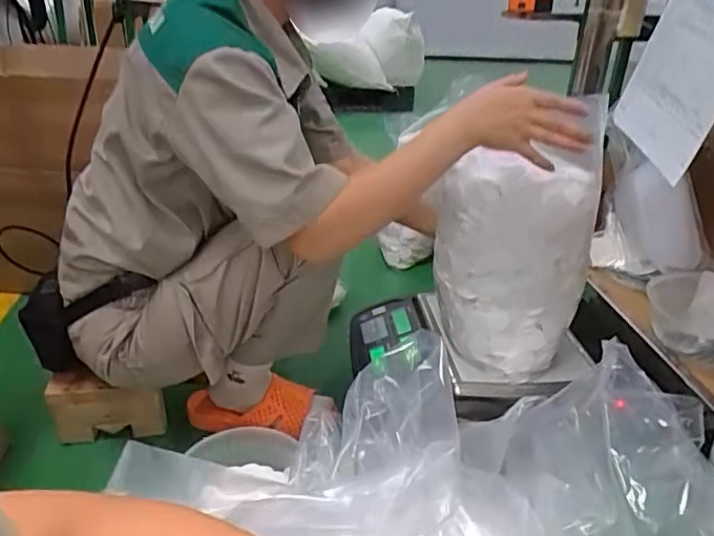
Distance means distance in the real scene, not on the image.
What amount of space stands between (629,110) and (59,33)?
7.122ft

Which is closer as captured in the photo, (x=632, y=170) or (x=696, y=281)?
(x=696, y=281)

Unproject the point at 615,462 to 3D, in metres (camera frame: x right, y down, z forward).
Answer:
(0.266, 0.200, 0.604)

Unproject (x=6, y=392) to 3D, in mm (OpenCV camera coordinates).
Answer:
(-745, 265, 1250)

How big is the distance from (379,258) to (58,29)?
1685 mm

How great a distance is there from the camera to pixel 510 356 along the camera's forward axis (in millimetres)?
872

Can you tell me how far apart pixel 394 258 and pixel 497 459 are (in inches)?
34.63

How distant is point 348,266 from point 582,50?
29.27 inches

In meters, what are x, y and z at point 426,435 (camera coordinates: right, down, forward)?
(0.069, 0.166, 0.582)

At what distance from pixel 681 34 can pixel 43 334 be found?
102.3cm

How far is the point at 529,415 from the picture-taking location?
2.379 feet

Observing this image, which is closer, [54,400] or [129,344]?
[129,344]

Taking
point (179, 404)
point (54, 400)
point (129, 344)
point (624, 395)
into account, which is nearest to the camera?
point (624, 395)

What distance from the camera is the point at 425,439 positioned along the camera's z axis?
582mm

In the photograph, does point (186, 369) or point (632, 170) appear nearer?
point (186, 369)

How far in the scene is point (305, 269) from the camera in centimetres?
77.4

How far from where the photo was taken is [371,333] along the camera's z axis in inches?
42.82

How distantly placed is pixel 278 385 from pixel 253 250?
32.6cm

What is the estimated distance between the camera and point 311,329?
89.3cm

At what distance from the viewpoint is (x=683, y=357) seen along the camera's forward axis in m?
0.84

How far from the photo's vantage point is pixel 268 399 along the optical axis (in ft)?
3.16

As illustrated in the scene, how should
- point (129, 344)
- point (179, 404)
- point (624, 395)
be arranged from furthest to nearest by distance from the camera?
point (179, 404)
point (129, 344)
point (624, 395)

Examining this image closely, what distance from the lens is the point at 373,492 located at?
1.770ft
